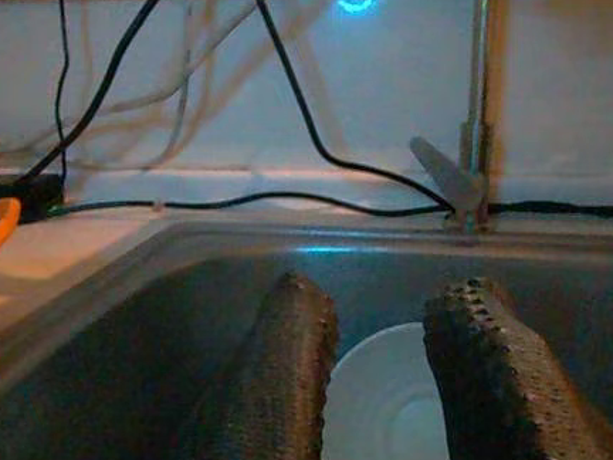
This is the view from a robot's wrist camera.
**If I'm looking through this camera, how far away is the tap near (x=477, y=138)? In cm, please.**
Relative to the camera, the tap near (x=477, y=138) sits at a depth of 45.6 centimetres.

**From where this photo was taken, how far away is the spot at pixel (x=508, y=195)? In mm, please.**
Along the camera's viewing axis, the spot at pixel (x=508, y=195) is 523 millimetres out.

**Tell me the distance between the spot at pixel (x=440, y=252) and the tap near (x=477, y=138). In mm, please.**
Taking depth into account, the spot at pixel (x=440, y=252) and the tap near (x=477, y=138) are 98 millimetres apart.

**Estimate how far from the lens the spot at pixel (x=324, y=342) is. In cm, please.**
The camera sees the spot at pixel (x=324, y=342) at a depth of 8.1 centimetres.

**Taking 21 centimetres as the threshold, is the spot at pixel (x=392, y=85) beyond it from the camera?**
Yes.

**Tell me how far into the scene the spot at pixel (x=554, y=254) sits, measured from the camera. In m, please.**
Seen from the camera, the spot at pixel (x=554, y=254) lies at a depth of 0.443 metres.

